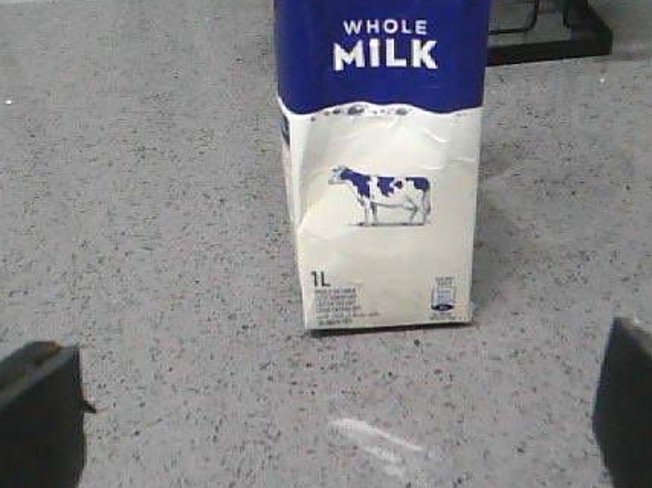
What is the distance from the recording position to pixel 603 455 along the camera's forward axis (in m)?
0.100

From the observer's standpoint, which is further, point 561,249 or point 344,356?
point 561,249

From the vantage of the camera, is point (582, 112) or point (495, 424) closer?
point (495, 424)

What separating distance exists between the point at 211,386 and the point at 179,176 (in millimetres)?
164

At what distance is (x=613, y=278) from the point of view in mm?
352

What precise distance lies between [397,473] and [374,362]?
54 millimetres

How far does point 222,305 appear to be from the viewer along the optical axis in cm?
36.0

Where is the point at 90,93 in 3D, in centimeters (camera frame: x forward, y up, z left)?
(53.2, 10.7, 16.6)

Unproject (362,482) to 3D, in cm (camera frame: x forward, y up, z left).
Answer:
(28.2, -8.9, -1.4)

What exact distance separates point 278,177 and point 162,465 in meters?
0.192

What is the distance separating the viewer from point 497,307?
1.127 feet

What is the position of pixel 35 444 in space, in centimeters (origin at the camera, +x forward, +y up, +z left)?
(8.6, -2.2, 3.2)

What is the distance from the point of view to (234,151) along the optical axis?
1.513 ft

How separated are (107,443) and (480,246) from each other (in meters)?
0.196

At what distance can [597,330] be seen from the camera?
0.329 meters

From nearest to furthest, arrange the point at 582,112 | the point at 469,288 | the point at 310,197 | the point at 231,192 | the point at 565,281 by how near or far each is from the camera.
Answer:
the point at 310,197, the point at 469,288, the point at 565,281, the point at 231,192, the point at 582,112

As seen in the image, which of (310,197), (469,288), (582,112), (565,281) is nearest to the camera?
(310,197)

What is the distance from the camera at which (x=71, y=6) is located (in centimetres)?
65.6

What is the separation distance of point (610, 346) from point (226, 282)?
28.7 cm

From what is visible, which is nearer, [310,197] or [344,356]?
[310,197]

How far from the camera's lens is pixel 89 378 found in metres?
0.332

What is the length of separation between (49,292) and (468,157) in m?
0.223

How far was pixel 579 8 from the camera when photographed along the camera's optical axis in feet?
1.796
